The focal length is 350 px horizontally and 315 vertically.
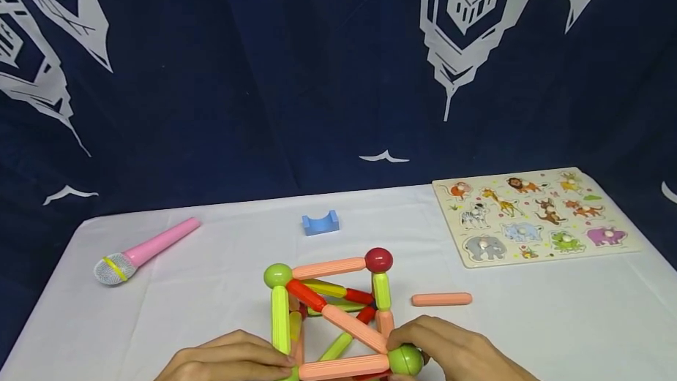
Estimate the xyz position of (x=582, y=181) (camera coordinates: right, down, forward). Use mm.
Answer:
(472, -19, 667)

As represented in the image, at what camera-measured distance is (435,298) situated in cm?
49.6

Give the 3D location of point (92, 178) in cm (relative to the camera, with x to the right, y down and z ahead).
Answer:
(-41.7, -2.1, 60.8)

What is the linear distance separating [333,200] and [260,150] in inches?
7.14

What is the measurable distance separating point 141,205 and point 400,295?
0.511 m

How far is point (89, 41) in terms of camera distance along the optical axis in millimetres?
413

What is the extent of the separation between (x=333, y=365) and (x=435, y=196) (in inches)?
17.09

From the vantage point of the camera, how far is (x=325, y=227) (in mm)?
611

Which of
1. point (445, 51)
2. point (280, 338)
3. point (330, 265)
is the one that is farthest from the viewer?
point (445, 51)

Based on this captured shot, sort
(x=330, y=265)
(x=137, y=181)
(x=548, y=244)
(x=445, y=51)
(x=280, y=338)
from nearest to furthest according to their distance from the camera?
1. (x=280, y=338)
2. (x=330, y=265)
3. (x=445, y=51)
4. (x=548, y=244)
5. (x=137, y=181)

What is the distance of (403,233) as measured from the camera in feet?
1.966

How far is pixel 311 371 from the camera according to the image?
31.4 cm

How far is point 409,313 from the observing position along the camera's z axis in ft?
1.609

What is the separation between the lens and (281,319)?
35.6 cm

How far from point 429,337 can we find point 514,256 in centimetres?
34.1

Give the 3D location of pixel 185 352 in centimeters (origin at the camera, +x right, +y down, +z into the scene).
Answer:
(-12.1, 14.2, 26.7)

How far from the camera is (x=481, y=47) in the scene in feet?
1.575

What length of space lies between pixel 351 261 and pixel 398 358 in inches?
5.11

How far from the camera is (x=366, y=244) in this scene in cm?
59.3

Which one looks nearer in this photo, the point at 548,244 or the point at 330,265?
the point at 330,265

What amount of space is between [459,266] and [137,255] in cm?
52.3

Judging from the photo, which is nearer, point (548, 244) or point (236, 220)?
point (548, 244)
